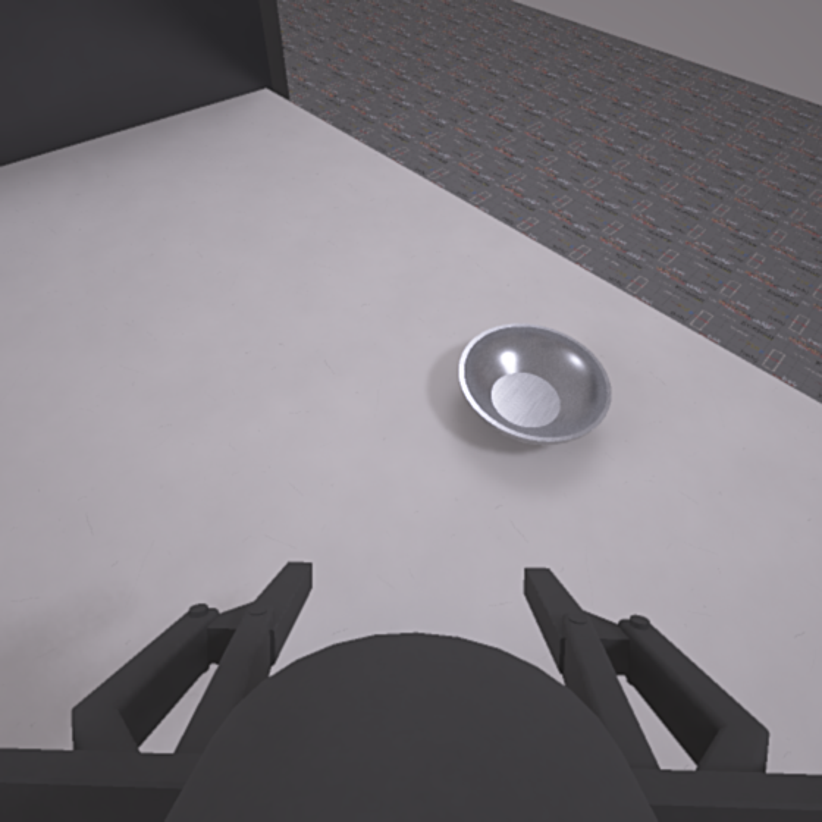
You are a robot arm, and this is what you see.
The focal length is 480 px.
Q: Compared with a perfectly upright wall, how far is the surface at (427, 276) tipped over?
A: 90 deg.
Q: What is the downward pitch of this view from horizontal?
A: 54 deg.
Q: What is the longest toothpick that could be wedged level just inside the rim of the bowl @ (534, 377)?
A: 12.1cm.
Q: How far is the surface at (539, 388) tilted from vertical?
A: 90 deg.
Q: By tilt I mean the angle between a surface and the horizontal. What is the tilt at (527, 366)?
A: 27 deg.
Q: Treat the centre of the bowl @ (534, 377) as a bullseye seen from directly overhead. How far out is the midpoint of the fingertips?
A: 23.8cm.
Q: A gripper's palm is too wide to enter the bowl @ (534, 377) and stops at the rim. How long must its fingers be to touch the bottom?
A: 3.0cm.
